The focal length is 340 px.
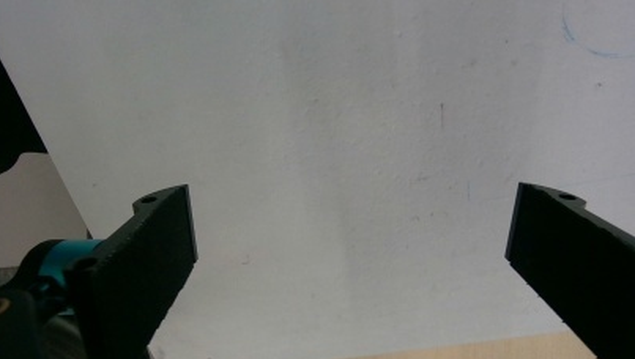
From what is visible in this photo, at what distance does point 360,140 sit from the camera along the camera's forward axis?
0.199 metres

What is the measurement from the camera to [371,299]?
24.1 cm

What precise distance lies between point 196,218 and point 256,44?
11.4 centimetres

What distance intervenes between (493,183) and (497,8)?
97 millimetres

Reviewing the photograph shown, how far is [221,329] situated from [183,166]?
130mm

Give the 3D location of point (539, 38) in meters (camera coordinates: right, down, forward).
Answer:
(0.115, -0.073, 0.177)

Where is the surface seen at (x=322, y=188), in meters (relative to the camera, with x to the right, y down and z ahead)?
(0.003, 0.005, 0.211)

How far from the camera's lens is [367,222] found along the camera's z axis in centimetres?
21.9

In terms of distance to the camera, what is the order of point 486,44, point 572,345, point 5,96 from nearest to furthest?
point 486,44 < point 5,96 < point 572,345

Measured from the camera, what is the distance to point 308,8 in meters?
0.174

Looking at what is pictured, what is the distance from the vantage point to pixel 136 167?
20.9cm

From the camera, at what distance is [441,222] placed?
0.714 feet

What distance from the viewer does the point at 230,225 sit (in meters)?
0.222

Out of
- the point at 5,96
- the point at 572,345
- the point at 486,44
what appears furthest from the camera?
the point at 572,345

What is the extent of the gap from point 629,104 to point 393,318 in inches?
7.57

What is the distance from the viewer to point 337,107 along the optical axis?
0.631 feet

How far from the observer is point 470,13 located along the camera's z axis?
0.569 feet

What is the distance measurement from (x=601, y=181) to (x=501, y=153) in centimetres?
6.4

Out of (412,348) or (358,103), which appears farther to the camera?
(412,348)

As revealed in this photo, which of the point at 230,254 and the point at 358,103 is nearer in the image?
the point at 358,103

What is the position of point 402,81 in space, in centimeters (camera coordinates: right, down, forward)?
(4.6, -5.4, 18.6)

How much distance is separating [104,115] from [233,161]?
79mm

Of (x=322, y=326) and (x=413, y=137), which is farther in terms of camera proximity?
(x=322, y=326)
